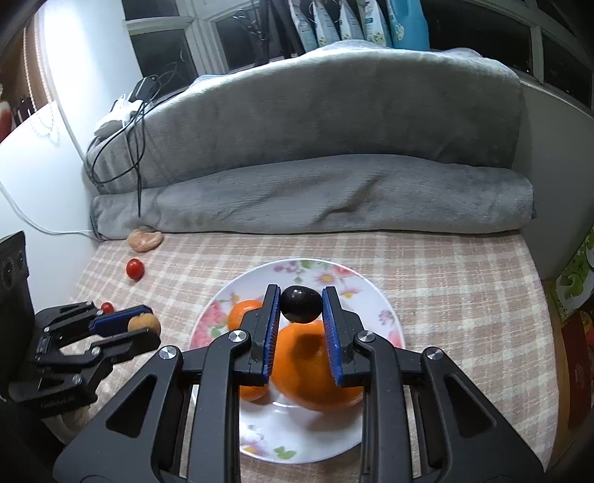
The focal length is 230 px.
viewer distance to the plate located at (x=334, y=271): 201 mm.
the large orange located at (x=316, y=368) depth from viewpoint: 115 mm.
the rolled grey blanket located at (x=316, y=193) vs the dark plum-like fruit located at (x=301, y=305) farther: The rolled grey blanket.
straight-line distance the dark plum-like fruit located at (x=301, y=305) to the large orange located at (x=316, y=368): 43 mm.
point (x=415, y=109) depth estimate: 196 mm.
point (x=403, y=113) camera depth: 204 mm.
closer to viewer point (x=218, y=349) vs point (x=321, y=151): Point (x=218, y=349).
